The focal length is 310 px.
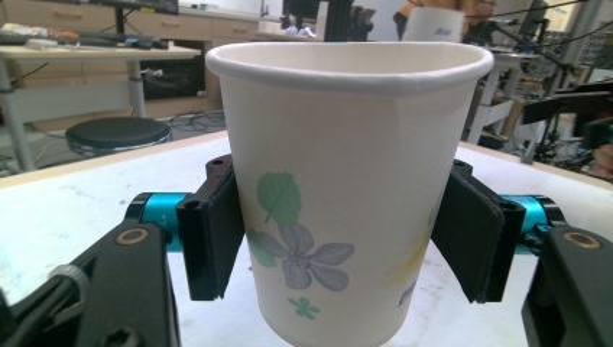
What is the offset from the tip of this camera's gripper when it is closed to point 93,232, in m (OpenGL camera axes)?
(-0.186, -0.041, -0.143)

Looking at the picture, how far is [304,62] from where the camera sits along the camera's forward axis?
10.8 centimetres

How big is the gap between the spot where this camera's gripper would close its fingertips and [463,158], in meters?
0.483

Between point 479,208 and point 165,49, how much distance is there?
168.5 cm

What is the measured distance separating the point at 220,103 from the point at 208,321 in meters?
2.978

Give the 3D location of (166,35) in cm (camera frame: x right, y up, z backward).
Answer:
(-106.1, 104.9, -236.6)

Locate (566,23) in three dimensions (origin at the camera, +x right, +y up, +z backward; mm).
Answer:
(2308, 1334, -2775)

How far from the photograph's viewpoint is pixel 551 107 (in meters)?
0.347

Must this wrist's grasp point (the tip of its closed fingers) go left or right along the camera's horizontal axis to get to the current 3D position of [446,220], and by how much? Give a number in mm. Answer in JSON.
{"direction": "right", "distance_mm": 30}

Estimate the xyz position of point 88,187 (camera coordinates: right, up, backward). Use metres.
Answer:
(-0.223, -0.014, -0.318)

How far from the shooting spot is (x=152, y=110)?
2525 millimetres

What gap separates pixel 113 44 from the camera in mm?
1369

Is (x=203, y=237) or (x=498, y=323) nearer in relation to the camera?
(x=203, y=237)

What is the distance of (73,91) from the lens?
63.56 inches

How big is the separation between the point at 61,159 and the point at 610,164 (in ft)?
6.983

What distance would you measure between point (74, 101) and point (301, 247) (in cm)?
202.4

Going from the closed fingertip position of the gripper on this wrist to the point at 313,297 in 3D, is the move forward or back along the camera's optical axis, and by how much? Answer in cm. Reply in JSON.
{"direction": "back", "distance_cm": 3.4}

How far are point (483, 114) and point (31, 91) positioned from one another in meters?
2.961

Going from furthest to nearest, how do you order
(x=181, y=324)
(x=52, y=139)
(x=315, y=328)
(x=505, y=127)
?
(x=505, y=127), (x=52, y=139), (x=181, y=324), (x=315, y=328)

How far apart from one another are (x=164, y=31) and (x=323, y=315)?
107.62 inches

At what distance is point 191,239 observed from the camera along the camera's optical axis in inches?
2.88

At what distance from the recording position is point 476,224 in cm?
7.5

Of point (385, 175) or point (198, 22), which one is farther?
point (198, 22)

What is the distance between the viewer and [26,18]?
5.576 feet

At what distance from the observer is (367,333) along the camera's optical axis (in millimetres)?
86

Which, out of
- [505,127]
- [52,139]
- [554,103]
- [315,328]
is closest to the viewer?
[315,328]
